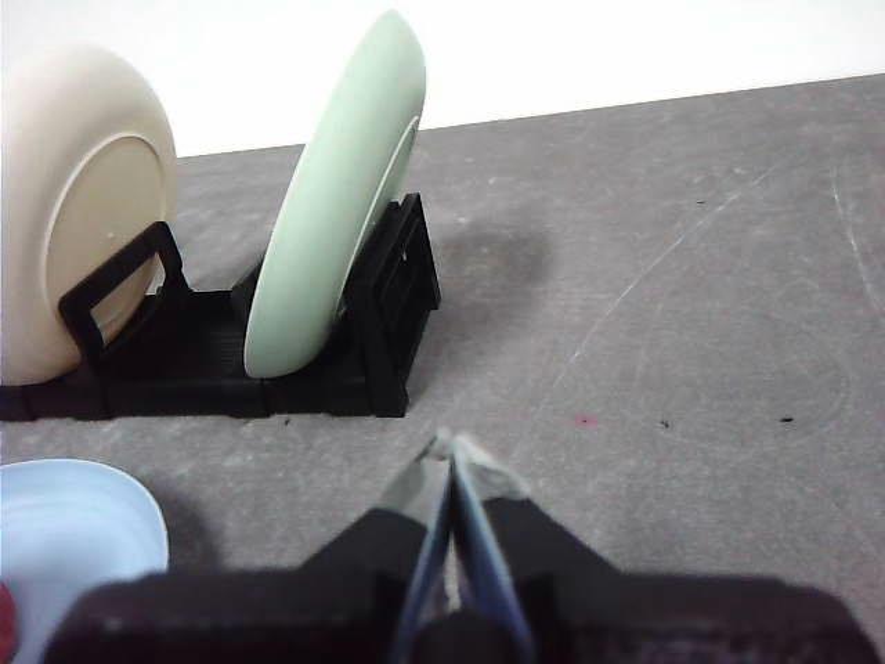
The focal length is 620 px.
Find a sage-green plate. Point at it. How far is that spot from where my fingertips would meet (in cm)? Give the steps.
Where the fingertips would meet: pixel (452, 450), depth ≈ 13.4 cm
Sage-green plate: pixel (351, 165), depth ≈ 24.7 cm
Ahead = object depth - fingertip depth = 24.7 - 13.4 = 11.3 cm
Right of the fingertips ≈ -4.0 cm
Down from the fingertips ≈ -9.1 cm
Distance = √(ahead² + right² + down²) = √(11.3² + (-4.0)² + (-9.1)²) = 15.0 cm
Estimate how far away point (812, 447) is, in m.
0.27
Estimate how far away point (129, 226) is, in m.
0.38
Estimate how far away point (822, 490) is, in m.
0.25
